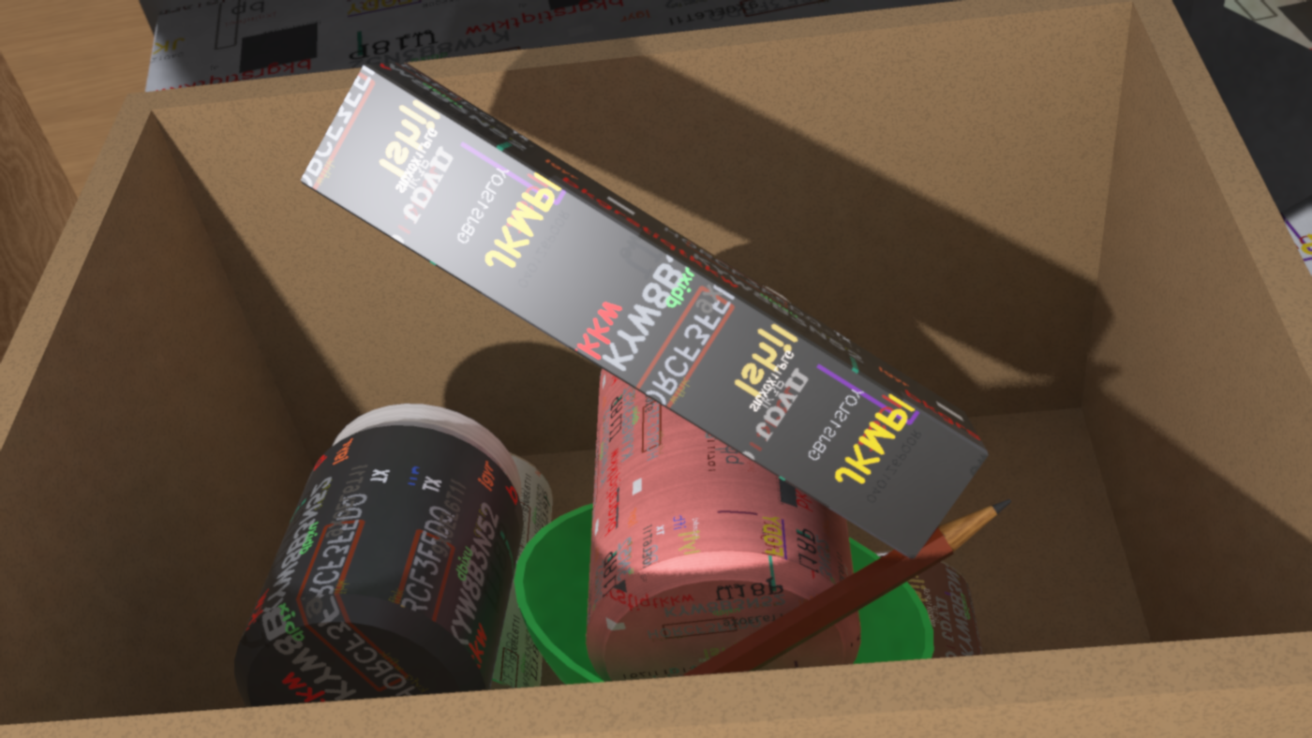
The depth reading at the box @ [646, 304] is 40 centimeters.
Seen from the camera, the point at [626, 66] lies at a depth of 53 centimeters.
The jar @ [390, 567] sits 44 centimeters from the camera.
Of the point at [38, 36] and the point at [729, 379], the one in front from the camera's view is the point at [729, 379].
